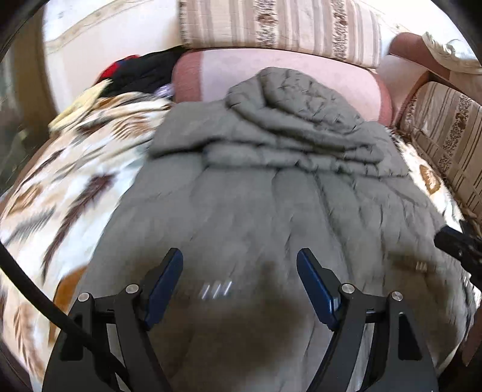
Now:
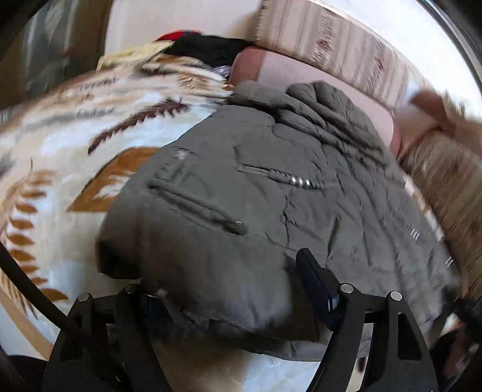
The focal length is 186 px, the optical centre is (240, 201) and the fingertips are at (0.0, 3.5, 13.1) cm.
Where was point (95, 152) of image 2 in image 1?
[46, 279]
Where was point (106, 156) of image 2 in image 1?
[52, 290]
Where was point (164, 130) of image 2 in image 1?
[86, 235]
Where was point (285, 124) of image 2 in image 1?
[213, 169]
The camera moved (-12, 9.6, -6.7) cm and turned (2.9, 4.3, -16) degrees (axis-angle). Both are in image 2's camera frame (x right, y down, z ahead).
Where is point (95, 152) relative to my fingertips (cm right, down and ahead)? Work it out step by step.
Same point in image 1: (46, 279)
Lens distortion: too large to triangulate
Estimated depth ≈ 16.6 cm
Right of the camera ≈ -17.4 cm
Down from the camera ≈ -5.9 cm
From the fingertips = (right, down, depth) − fingertips = (-17.4, -5.9, 16.6) − (0.0, 3.5, 13.1) = (-17.4, -9.4, 3.5) cm
Between the fingers? no
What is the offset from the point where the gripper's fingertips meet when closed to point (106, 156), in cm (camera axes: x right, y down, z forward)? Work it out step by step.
Same point in image 1: (52, 290)
Lens distortion: too large to triangulate
Estimated depth ≈ 16.5 cm
Right of the camera ≈ -15.0 cm
Down from the camera ≈ -5.0 cm
From the fingertips = (right, down, depth) − fingertips = (-15.0, -5.0, 16.5) − (0.0, 3.5, 13.1) = (-15.0, -8.5, 3.4) cm
Between the fingers? no
